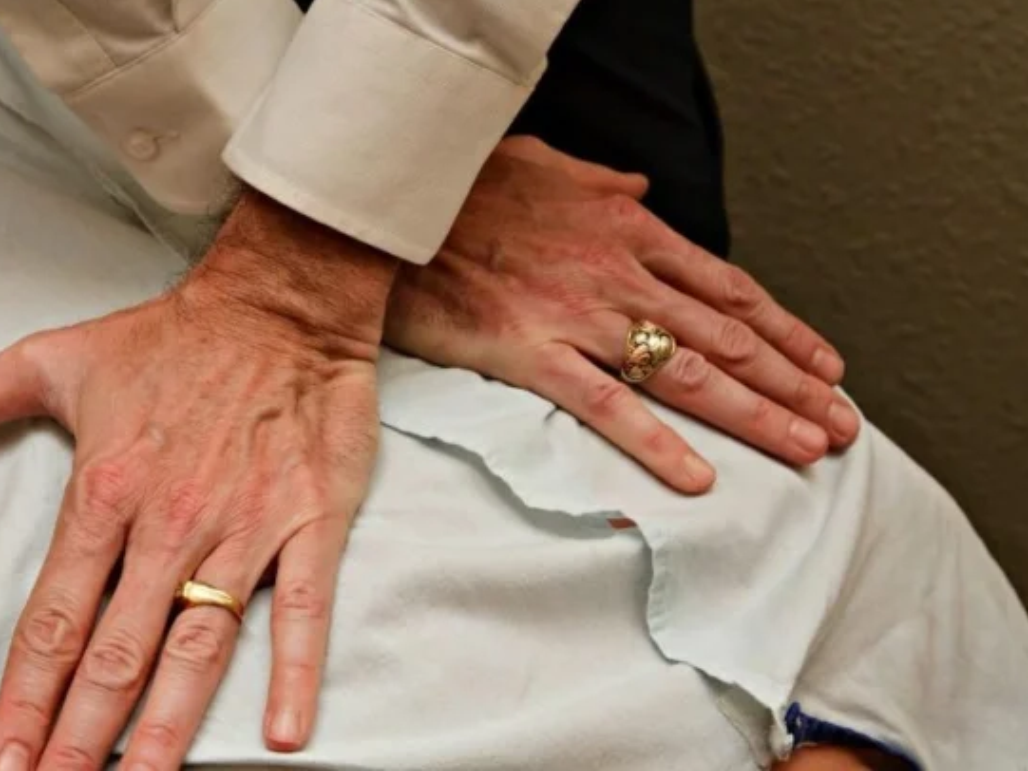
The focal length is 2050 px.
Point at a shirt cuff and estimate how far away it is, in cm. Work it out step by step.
Position in the image: (375, 128)
Endpoints: (249, 116), (496, 139)
Size in the image = √((496 − 249)² + (139 − 116)²) = 248 px
Physical size ≈ 8.8 cm
Distance = focal length × physical size ÷ size in the image = 2050 × 8.8 ÷ 248 = 72.7 cm
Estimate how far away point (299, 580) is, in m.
0.65
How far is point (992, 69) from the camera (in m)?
1.03
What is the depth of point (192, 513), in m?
0.66
